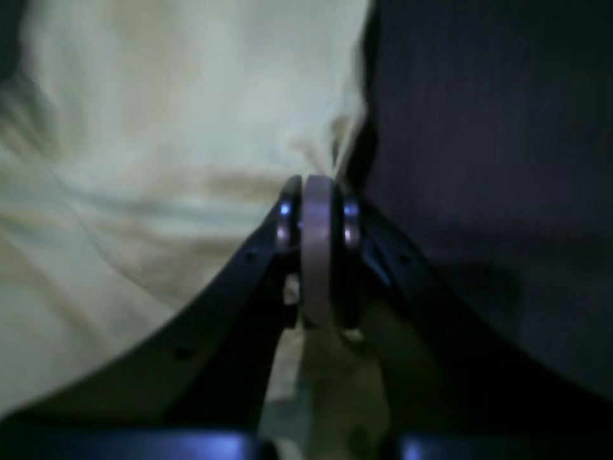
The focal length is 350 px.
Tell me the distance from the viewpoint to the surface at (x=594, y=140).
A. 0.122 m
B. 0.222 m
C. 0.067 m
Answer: A. 0.122 m
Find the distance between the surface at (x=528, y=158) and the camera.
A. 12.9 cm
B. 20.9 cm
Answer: A. 12.9 cm
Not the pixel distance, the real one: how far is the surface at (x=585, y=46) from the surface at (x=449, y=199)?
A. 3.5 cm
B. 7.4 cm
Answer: B. 7.4 cm
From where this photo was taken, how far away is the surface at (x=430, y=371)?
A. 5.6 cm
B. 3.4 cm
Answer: A. 5.6 cm
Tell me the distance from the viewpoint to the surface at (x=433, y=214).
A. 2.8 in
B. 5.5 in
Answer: B. 5.5 in
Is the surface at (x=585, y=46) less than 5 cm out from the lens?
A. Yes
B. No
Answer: B. No
